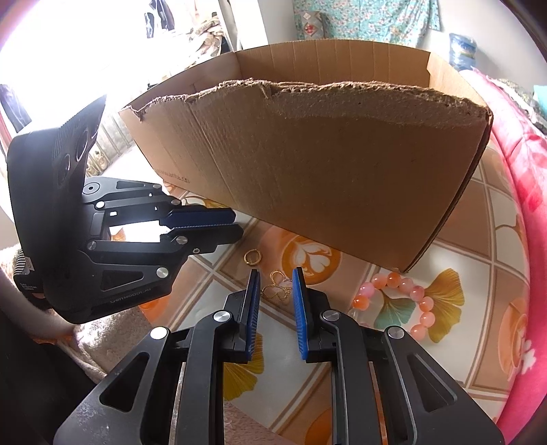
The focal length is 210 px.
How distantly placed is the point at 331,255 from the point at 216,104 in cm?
11.4

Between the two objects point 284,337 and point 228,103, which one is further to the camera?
point 284,337

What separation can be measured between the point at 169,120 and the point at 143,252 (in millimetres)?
88

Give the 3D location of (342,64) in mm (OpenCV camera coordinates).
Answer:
(80, -204, 202)

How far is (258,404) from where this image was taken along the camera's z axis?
0.09 metres

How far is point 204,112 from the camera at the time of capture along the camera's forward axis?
0.09m

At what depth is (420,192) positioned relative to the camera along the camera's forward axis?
0.07m

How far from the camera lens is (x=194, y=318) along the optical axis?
0.416ft

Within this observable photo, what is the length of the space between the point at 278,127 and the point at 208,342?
88 millimetres

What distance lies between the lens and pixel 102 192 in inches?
4.76

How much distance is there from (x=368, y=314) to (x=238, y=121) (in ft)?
0.41

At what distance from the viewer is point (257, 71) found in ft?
0.89

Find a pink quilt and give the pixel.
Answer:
(523,178)

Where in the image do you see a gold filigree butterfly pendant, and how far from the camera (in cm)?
[279, 286], 13.2 cm

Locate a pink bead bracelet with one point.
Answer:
(407, 301)

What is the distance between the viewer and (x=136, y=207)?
13.0 cm

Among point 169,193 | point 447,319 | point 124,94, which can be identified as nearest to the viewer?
point 447,319

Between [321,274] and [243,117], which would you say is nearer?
[243,117]

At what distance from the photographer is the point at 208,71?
236mm

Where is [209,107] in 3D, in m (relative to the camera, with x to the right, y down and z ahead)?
(-0.036, -0.059, 0.090)
